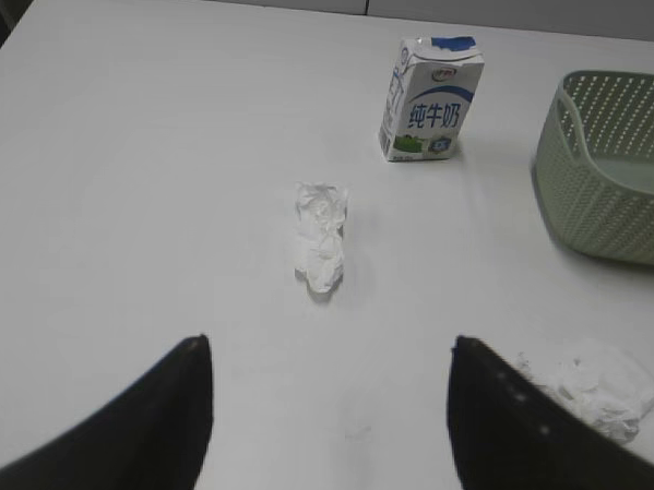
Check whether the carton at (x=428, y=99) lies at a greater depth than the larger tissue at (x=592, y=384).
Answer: yep
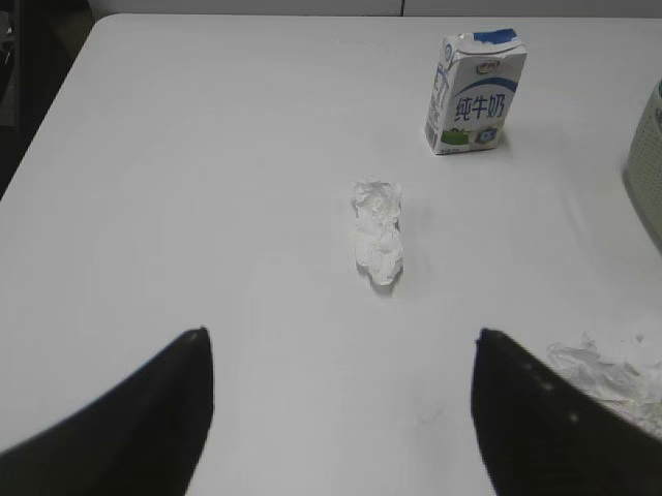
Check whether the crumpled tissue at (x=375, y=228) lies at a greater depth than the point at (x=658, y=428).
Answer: yep
